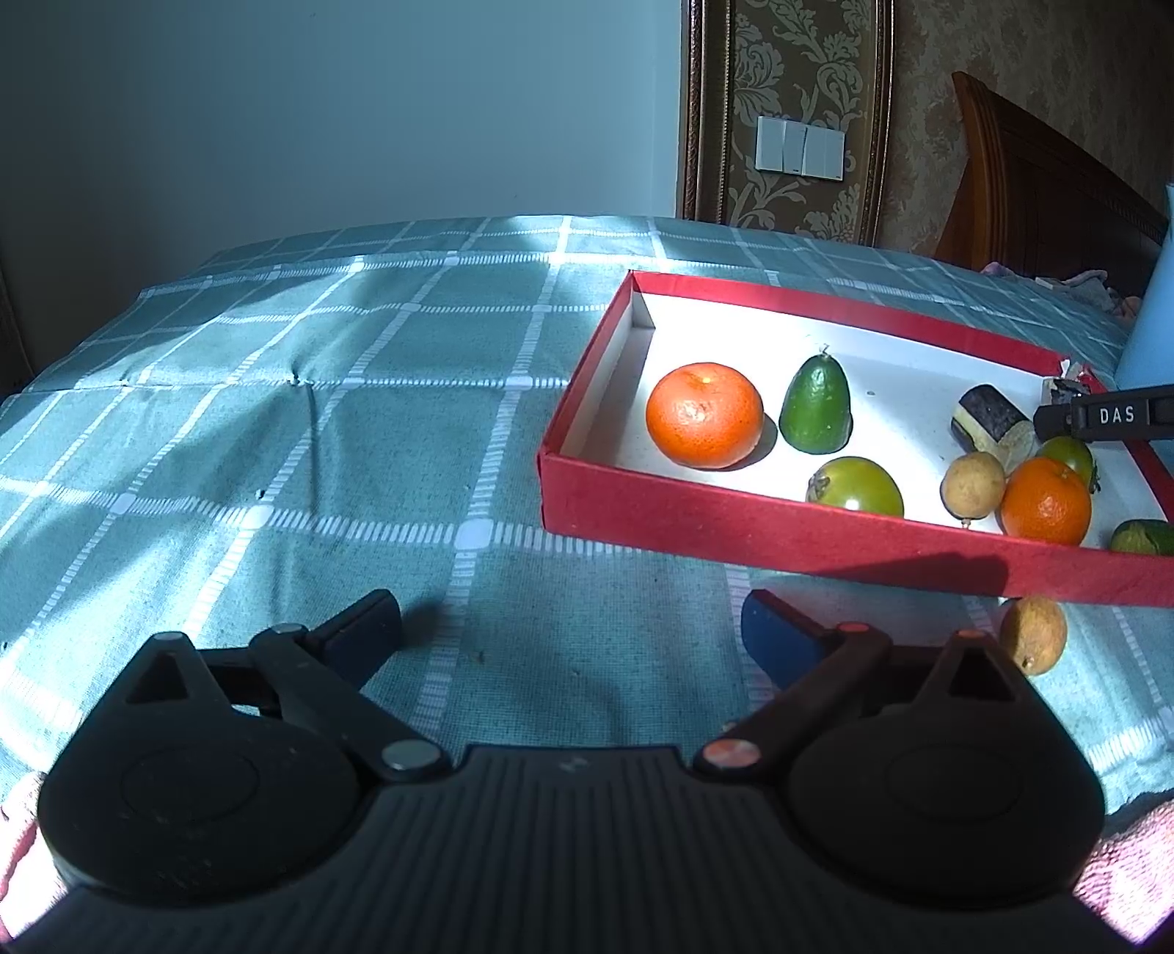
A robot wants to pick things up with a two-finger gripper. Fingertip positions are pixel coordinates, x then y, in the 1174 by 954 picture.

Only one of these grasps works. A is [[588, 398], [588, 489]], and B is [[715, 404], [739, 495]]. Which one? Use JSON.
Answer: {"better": "B", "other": "misses"}

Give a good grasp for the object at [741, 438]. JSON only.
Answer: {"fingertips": [[612, 442], [779, 440]]}

